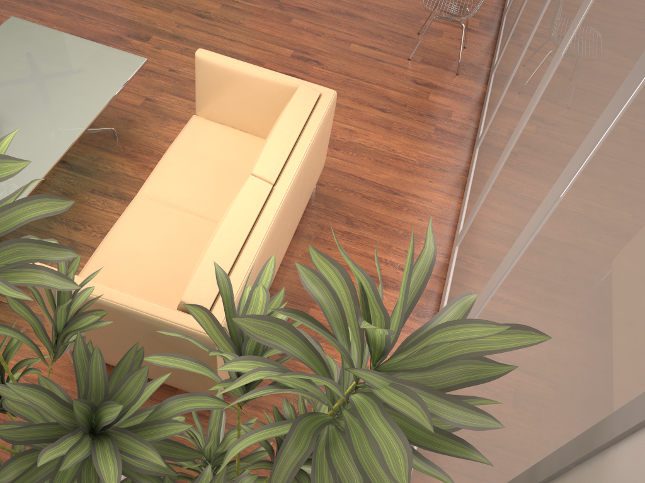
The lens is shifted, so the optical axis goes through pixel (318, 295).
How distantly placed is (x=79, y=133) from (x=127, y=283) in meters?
0.98

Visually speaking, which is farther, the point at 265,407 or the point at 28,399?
the point at 265,407

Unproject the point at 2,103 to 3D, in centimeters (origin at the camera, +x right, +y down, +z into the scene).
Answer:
(-177, -108, 312)

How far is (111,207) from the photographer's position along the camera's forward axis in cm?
353

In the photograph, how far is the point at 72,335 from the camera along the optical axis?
1822 millimetres

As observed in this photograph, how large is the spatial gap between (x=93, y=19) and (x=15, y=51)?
1.45 meters

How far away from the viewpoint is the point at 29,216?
4.53ft

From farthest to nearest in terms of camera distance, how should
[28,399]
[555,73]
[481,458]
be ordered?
1. [555,73]
2. [28,399]
3. [481,458]

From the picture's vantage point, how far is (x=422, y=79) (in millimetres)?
4751

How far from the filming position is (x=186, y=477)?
219 centimetres

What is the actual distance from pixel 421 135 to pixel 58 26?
3040 mm

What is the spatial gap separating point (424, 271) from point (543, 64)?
7.08 ft

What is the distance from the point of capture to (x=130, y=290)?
2.72 metres

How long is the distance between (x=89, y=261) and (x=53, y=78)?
129 cm

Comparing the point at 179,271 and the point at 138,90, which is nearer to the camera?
the point at 179,271

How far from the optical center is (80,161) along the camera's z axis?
3.71m

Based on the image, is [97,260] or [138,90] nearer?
[97,260]

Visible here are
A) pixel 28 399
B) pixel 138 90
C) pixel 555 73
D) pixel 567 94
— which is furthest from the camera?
pixel 138 90

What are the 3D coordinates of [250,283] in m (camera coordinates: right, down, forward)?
(-0.31, -0.05, 2.50)

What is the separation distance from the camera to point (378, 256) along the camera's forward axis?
360cm

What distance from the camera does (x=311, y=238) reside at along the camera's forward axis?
3.61 meters

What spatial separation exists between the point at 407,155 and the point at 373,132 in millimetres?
326

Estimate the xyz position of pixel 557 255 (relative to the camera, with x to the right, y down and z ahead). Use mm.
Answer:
(711, -119, 1657)
